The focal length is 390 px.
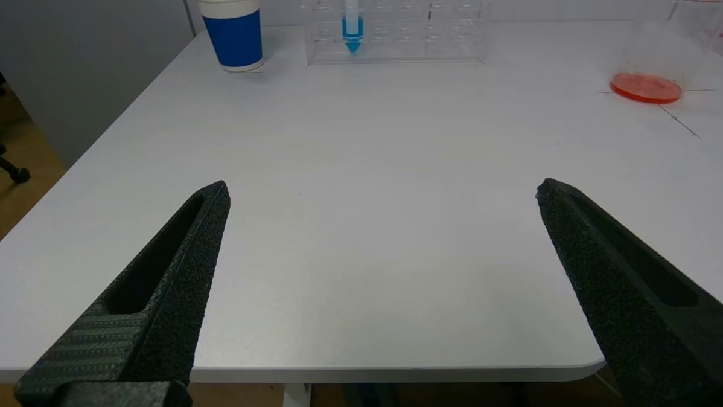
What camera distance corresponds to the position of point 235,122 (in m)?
0.42

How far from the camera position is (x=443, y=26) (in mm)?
549

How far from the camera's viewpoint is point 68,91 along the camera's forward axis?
2.750ft

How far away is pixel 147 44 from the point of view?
76.1 centimetres

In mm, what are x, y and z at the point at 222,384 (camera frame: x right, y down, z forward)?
(-87, 113, 240)

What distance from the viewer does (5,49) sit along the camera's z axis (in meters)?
0.78

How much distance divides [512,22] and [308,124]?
43.7cm

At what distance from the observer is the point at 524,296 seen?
0.25m

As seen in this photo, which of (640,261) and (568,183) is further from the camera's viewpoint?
(568,183)

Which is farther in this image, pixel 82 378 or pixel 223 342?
pixel 223 342

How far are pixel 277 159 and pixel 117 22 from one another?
2.015ft

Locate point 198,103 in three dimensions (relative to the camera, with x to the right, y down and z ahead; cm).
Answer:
(-19.1, -11.7, 45.2)

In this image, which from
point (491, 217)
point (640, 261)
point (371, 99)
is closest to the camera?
point (640, 261)

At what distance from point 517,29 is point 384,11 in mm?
214

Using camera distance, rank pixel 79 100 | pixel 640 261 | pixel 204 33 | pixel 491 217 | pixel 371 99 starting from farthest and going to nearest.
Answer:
1. pixel 79 100
2. pixel 204 33
3. pixel 371 99
4. pixel 491 217
5. pixel 640 261

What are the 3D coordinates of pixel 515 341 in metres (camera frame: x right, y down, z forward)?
(0.089, 0.080, 0.226)

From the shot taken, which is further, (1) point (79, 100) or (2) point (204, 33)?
(1) point (79, 100)

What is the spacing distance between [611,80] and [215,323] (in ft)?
1.65

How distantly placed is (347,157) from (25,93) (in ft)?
2.95

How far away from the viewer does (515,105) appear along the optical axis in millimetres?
429

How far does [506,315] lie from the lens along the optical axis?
23.9cm

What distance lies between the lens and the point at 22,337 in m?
0.24

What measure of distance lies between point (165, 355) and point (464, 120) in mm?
379
